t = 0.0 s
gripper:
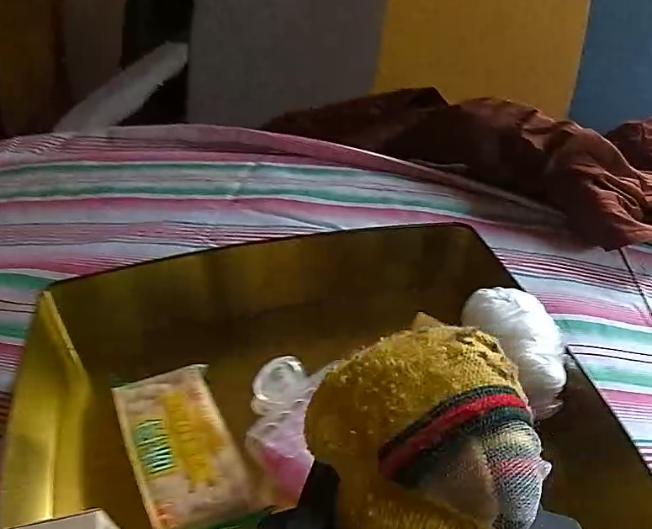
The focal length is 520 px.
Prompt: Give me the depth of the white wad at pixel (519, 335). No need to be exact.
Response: 23 centimetres.

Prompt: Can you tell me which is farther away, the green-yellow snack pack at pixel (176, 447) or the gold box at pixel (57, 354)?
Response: The gold box.

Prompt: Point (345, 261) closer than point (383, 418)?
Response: No.

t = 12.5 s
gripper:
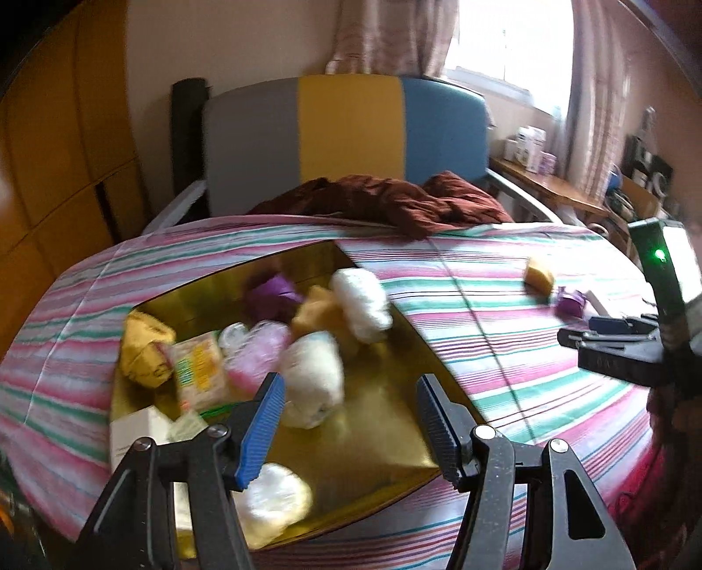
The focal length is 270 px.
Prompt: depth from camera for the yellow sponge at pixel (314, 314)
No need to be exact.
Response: 26 centimetres.

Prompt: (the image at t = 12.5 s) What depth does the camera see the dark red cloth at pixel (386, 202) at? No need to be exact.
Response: 42 centimetres.

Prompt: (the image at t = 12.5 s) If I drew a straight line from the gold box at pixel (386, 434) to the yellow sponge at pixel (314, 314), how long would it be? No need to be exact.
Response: 13 centimetres.

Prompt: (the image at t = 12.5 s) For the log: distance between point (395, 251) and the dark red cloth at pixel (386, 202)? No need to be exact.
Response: 9 centimetres.

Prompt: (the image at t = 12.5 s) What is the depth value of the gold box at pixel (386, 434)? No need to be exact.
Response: 21 centimetres.

